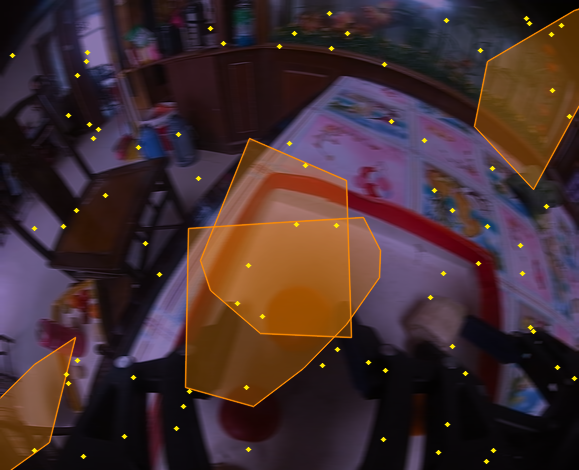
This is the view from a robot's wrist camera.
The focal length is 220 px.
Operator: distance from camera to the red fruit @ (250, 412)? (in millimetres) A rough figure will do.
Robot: 81 mm
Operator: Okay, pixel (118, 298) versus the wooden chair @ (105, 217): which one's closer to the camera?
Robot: pixel (118, 298)
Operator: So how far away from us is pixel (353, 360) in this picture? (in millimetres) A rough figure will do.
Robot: 78 mm
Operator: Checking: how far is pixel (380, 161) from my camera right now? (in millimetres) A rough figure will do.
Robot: 214 mm
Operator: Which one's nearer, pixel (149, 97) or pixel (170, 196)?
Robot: pixel (170, 196)
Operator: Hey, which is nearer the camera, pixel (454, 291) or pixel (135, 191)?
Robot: pixel (454, 291)
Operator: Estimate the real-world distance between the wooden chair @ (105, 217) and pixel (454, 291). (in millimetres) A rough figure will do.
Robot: 773 mm
